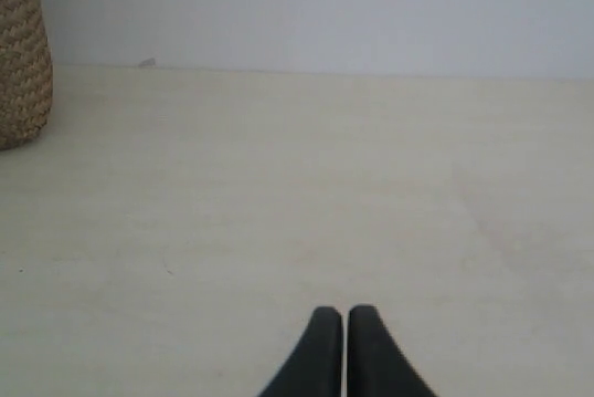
Prompt: Distance, please: fingertips to the wicker basket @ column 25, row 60. Give it in cm.
Response: 44.4 cm.

